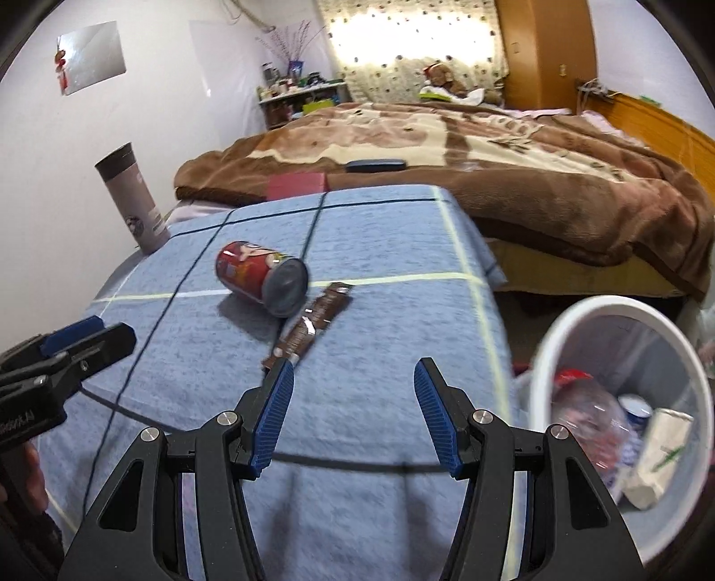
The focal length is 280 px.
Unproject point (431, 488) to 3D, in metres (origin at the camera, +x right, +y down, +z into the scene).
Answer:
(0.044, 0.102, 0.117)

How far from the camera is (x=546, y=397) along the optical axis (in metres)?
0.13

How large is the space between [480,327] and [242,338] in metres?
0.19

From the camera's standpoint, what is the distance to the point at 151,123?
2.998ft

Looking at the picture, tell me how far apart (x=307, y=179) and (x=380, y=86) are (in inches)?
86.70

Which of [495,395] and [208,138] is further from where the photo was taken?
[208,138]

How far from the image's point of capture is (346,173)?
0.61 metres

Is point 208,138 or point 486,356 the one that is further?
point 208,138

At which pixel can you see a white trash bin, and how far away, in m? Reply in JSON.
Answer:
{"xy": [550, 340], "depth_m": 0.159}

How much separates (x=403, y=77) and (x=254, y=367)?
261.0 centimetres

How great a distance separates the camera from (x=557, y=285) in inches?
18.80

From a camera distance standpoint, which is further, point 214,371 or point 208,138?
point 208,138

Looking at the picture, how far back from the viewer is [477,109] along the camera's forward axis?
1.16 meters

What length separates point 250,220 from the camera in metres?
0.38

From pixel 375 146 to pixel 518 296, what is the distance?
0.57 m

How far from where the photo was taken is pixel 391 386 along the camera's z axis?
0.548 ft

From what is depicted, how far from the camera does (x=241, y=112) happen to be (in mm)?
1626

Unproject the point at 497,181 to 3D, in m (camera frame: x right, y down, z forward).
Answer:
(0.289, -0.228, 0.453)
